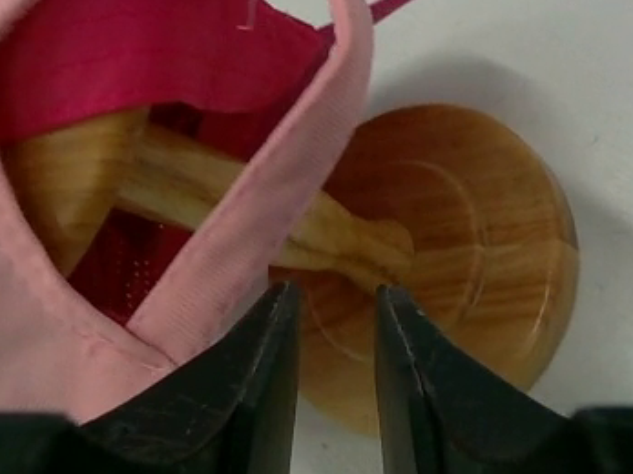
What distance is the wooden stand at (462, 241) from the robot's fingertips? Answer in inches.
6.3
